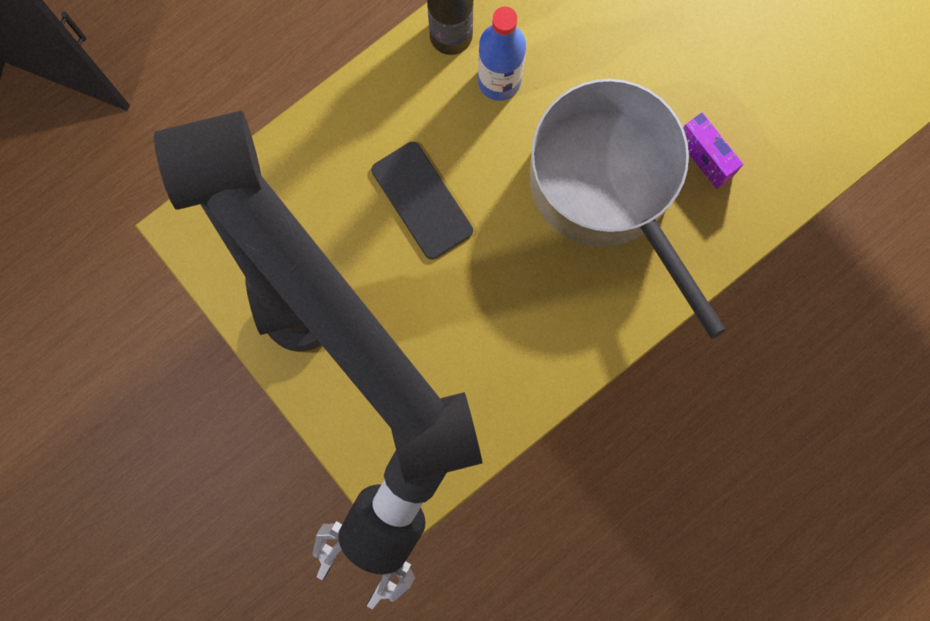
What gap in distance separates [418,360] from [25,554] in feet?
4.097

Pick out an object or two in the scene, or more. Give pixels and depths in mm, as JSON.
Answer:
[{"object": "phone", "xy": [422, 200], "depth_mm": 1772}, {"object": "bottle", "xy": [501, 56], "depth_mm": 1645}]

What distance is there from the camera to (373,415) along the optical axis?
5.703 ft

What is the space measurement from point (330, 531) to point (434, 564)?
120.6cm

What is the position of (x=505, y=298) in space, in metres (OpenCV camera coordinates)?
(0.054, -0.016, 1.761)

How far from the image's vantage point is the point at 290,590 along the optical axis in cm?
259.5

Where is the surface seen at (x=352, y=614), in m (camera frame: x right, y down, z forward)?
(-0.221, 0.599, 2.588)

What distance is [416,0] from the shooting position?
9.099ft

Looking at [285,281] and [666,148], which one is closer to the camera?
[285,281]

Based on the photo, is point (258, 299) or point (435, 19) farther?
point (435, 19)

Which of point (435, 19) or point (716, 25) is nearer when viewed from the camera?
point (435, 19)

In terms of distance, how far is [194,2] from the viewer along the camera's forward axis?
9.094 ft

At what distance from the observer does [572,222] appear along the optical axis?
1.668 meters

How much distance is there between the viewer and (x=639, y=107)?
1.752 meters

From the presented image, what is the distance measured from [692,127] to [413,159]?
1.228 feet

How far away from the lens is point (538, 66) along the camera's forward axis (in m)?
1.809

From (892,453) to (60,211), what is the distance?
176.1cm

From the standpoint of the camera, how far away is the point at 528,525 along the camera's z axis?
2614 millimetres
